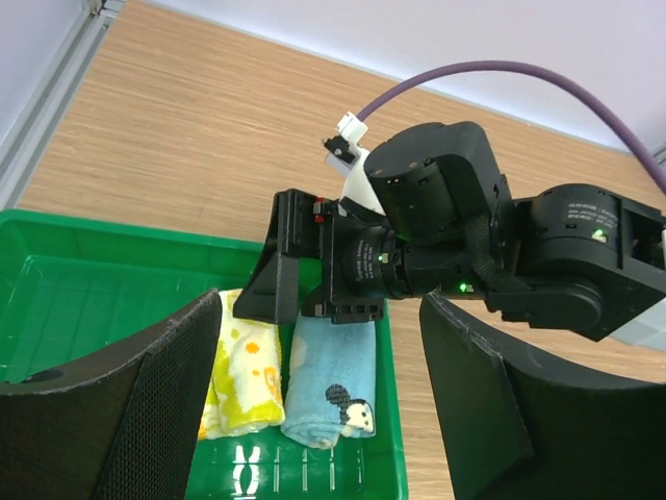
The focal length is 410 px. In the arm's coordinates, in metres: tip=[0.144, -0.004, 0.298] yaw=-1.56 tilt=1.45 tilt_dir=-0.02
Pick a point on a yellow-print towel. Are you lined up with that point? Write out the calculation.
Yellow-print towel: at (244, 400)
Going straight down, the gripper lands at: (242, 417)
Gap right in the picture ≈ -0.001 m
Gap up in the picture ≈ 0.014 m
Picture right, in the arm's axes = (cos(yaw), sin(yaw)) = (cos(-1.56), sin(-1.56)) = (0.011, -1.000)
Picture up, in the arm's axes = (-sin(yaw), cos(yaw)) = (1.000, 0.011)
Move = gap right × picture right + gap up × picture up = -0.001 × (0.011, -1.000) + 0.014 × (1.000, 0.011) = (0.014, 0.001) m
Goal = tip + move = (0.144, -0.004) + (0.014, 0.001) = (0.158, -0.003) m
Length of the move = √(0.014² + 0.001²) = 0.014 m
Lined up (within 0.02 m)? 0.014 < 0.02, so yes
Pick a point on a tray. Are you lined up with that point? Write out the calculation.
Tray: at (84, 283)
Going straight down, the gripper lands at: (242, 417)
Gap right in the picture ≈ -0.164 m
Gap up in the picture ≈ 0.125 m
Picture right, in the arm's axes = (cos(yaw), sin(yaw)) = (cos(-1.56), sin(-1.56)) = (0.011, -1.000)
Picture up, in the arm's axes = (-sin(yaw), cos(yaw)) = (1.000, 0.011)
Move = gap right × picture right + gap up × picture up = -0.164 × (0.011, -1.000) + 0.125 × (1.000, 0.011) = (0.123, 0.165) m
Goal = tip + move = (0.144, -0.004) + (0.123, 0.165) = (0.267, 0.161) m
Length of the move = √(0.123² + 0.165²) = 0.206 m
Lined up (within 0.02 m)? 0.206 ≥ 0.02, so no
